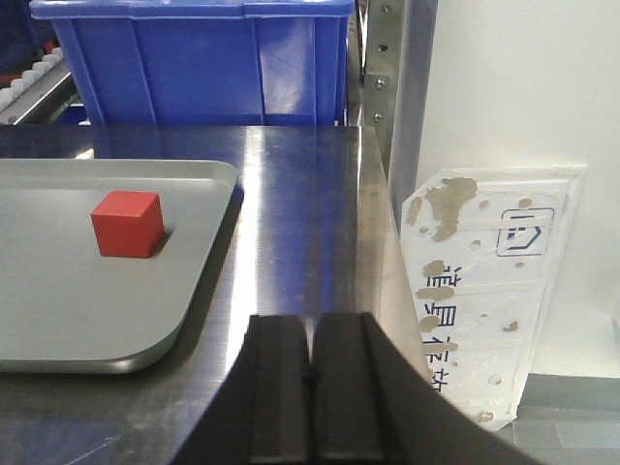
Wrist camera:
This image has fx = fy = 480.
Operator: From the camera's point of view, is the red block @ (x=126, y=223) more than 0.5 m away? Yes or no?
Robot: no
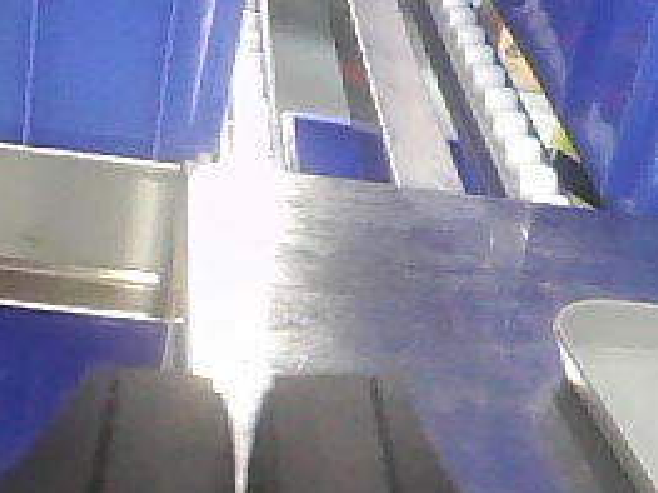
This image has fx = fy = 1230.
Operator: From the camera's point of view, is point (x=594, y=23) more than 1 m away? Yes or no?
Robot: no
